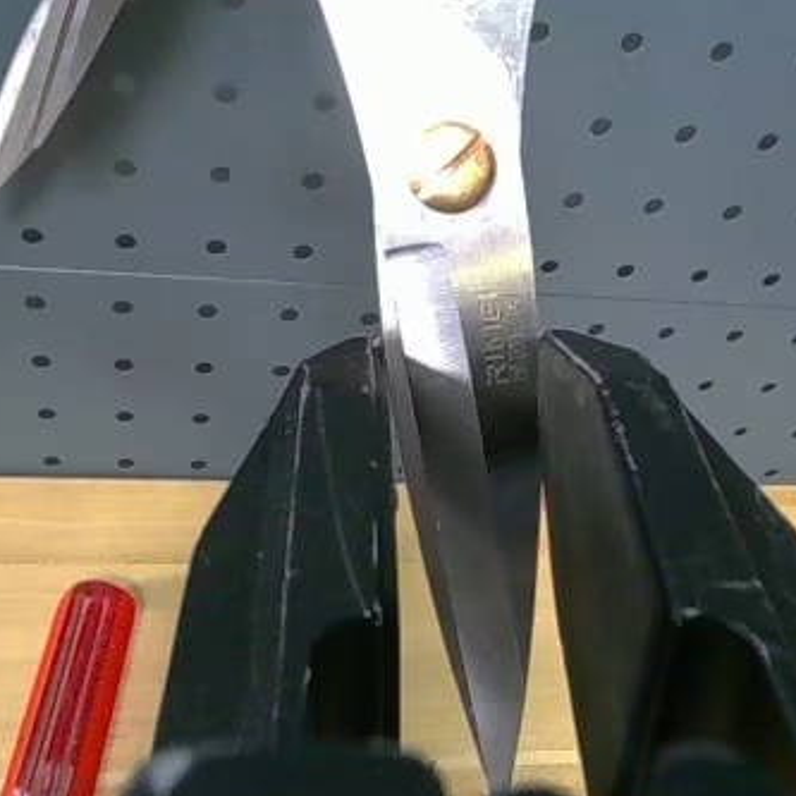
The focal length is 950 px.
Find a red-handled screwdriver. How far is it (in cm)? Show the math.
Pixel: (65, 725)
Edge pixels: (26, 711), (109, 734)
Size in pixels = sqrt((109 - 26)^2 + (734 - 711)^2) = 86 px
Physical size ≈ 2.3 cm
Distance from the camera = focal length * physical size / size in pixels = 950 * 2.3 / 86 = 25.4 cm
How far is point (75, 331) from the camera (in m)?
0.277
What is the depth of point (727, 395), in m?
0.326
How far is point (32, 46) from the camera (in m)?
0.204
